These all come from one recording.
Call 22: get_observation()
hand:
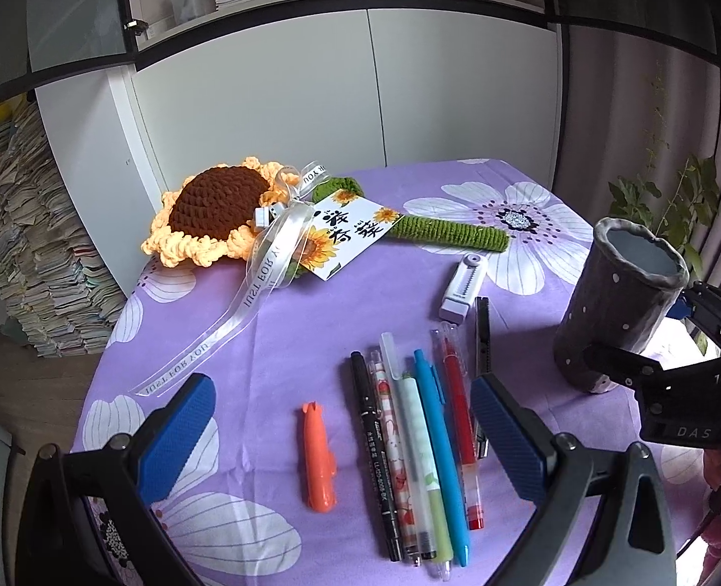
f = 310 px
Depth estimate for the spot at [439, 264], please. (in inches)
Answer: 11.0in
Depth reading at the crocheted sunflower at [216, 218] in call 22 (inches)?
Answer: 11.4in
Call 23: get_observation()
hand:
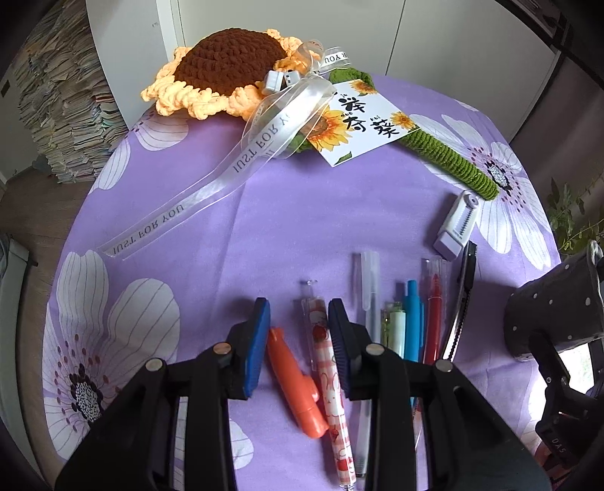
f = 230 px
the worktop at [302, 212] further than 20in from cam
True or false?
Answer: False
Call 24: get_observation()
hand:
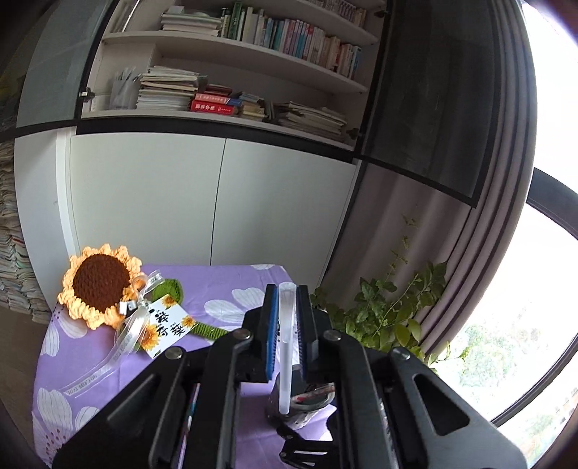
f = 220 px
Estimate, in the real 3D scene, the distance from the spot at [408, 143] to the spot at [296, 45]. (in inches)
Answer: 22.4in
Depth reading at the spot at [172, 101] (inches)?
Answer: 20.1in
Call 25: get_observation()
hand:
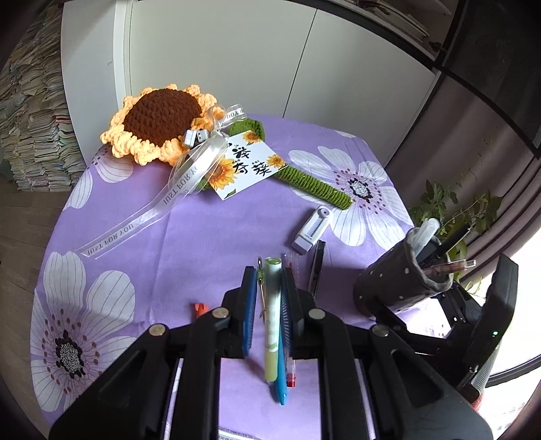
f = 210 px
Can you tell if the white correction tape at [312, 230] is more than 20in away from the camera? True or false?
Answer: False
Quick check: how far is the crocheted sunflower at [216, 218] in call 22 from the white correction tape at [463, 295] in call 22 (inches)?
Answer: 9.9in
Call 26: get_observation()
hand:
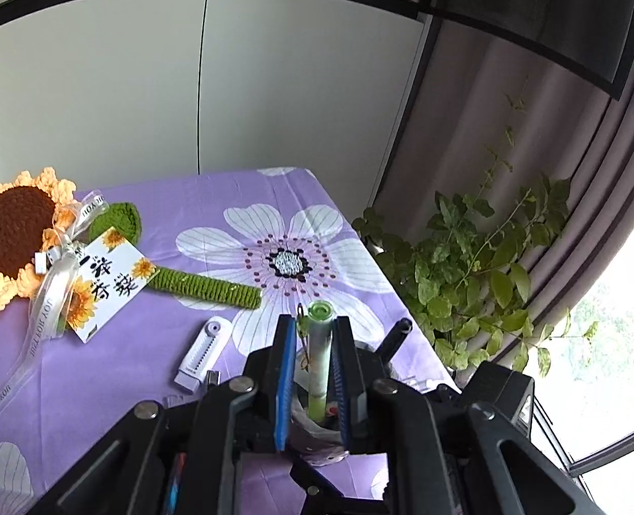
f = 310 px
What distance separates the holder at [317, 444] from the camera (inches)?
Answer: 6.0in
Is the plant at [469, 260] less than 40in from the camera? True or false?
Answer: True
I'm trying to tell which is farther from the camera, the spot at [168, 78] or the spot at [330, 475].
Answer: The spot at [168, 78]
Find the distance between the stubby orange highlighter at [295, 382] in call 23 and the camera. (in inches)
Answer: 4.1in
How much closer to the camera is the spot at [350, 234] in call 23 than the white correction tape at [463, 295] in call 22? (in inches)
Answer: 2.8in
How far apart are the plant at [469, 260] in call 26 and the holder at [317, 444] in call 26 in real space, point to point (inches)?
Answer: 19.1in
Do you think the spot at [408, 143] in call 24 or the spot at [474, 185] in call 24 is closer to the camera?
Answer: The spot at [474, 185] in call 24
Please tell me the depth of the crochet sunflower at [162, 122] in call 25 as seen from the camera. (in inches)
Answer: 9.4in
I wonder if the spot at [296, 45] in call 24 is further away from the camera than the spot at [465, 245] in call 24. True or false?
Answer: True
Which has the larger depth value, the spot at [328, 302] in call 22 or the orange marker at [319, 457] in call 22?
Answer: The spot at [328, 302] in call 22
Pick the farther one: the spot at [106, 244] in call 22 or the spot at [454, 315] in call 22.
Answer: The spot at [106, 244] in call 22
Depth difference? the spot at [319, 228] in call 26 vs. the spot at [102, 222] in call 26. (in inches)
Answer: 4.5in
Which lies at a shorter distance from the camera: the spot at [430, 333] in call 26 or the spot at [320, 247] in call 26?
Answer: The spot at [320, 247] in call 26
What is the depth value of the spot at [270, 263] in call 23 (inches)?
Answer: 5.6in
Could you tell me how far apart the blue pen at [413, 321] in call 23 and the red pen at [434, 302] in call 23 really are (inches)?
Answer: 0.8in
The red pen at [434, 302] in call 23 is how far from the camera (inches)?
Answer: 5.1in
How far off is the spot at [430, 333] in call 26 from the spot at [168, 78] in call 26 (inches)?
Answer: 28.2in
